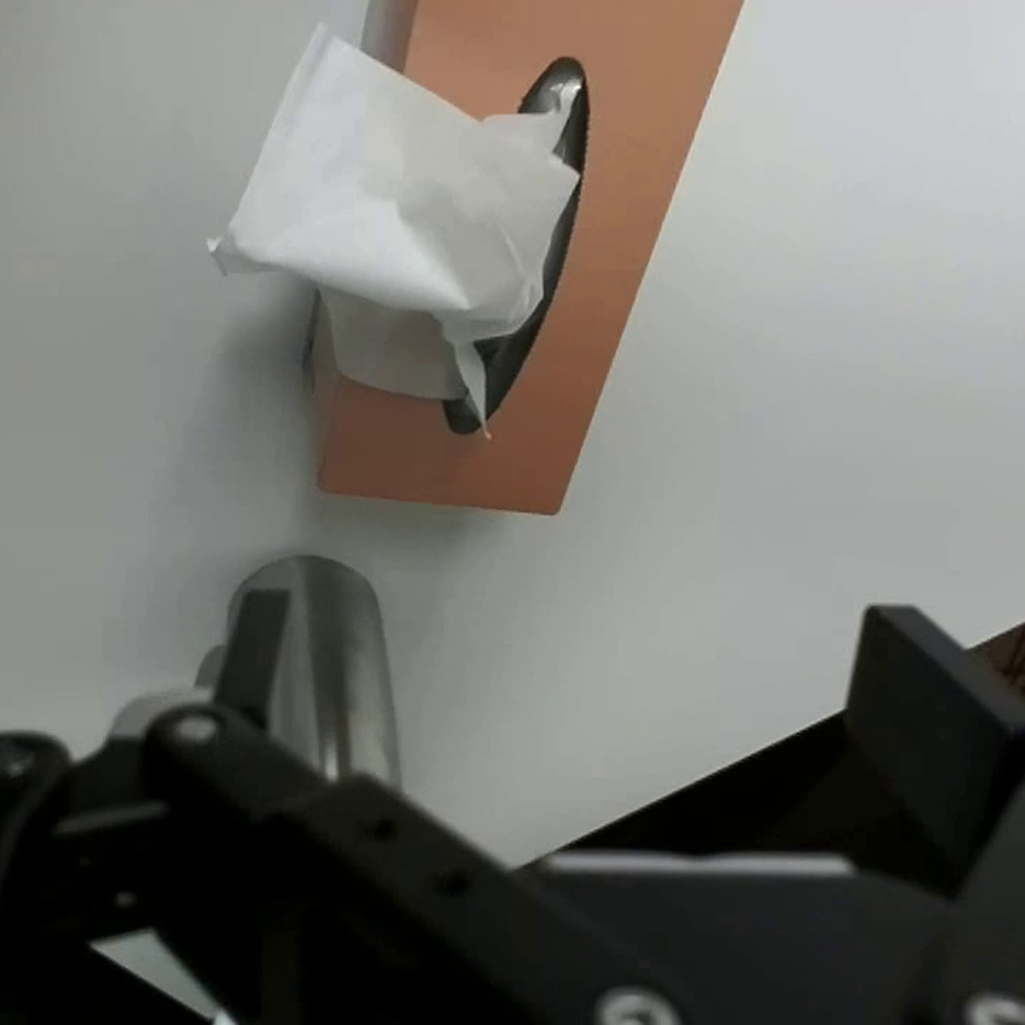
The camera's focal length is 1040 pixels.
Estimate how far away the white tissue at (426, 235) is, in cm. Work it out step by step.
Physical size ≈ 10.1 cm
Edge pixels: (251, 176), (542, 275)
Size in the image = sqrt((542 - 251)^2 + (275 - 176)^2) = 307 px
Depth = focal length * physical size / size in the image = 1040 * 10.1 / 307 = 34.2 cm
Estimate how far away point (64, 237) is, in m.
0.51
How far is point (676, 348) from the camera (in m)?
0.59
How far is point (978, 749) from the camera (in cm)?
12.8
